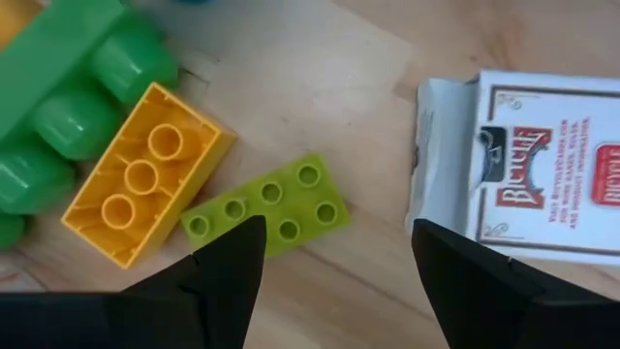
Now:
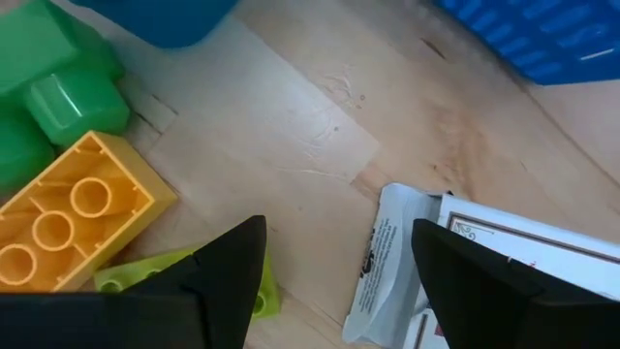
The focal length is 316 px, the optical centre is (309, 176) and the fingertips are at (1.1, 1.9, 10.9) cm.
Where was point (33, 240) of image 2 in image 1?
[127, 189]
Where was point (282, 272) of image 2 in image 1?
[345, 187]
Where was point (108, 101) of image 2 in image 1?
[160, 55]
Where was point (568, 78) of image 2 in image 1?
out of view
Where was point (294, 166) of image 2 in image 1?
[335, 87]
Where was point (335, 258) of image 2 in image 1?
[387, 162]
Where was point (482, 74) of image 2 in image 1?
out of view
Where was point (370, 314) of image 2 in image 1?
[423, 198]
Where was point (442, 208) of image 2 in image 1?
[482, 84]
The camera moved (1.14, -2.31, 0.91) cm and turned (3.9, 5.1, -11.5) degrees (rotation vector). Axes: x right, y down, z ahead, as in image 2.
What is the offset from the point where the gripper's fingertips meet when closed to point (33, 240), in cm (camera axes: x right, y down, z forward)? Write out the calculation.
Same point in image 1: (127, 189)
Lens distortion: small
Without the rotation = (127, 189) rotated by (-3.9, -5.1, 11.5) degrees = (86, 170)
Parallax in y = 170 − 240 = -70 px
Pixels from centre = 170 − 176 = -6 px
Depth = (focal length × move down − pixels from centre × move ahead) / parallax = (316 × (-2.31) − (-6) × 0.91) / (-70) = (-729.96 − (-5.46)) / (-70) = -724.5 / (-70) = 10.3 cm
Right of the camera = (x − centre x) × depth / focal length = (33 − 309) × 10.3 / 316 = -9.0 cm
Down from the camera = (y − centre y) × depth / focal length = (240 − 176) × 10.3 / 316 = 2.1 cm
From the fingertips = (right, down, depth) − fingertips = (-9.0, 2.1, 10.3) − (1.1, 1.9, 10.9) = (-10.1, 0.2, -0.6) cm
Between the fingers? no
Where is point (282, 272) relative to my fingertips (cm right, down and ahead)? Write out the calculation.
Same point in image 1: (345, 187)
Lens distortion: small
Without the rotation = (345, 187) rotated by (-3.9, -5.1, 11.5) degrees = (312, 213)
Parallax in y = 213 − 272 = -59 px
Pixels from centre = 213 − 176 = 37 px
Depth = (focal length × move down − pixels from centre × move ahead) / parallax = (316 × (-2.31) − 37 × 0.91) / (-59) = (-729.96 − 33.67) / (-59) = -763.63 / (-59) = 12.9 cm
Right of the camera = (x − centre x) × depth / focal length = (282 − 309) × 12.9 / 316 = -1.1 cm
Down from the camera = (y − centre y) × depth / focal length = (272 − 176) × 12.9 / 316 = 3.9 cm
From the fingertips = (right, down, depth) − fingertips = (-1.1, 3.9, 12.9) − (1.1, 1.9, 10.9) = (-2.2, 2.0, 2.0) cm
Between the fingers? no
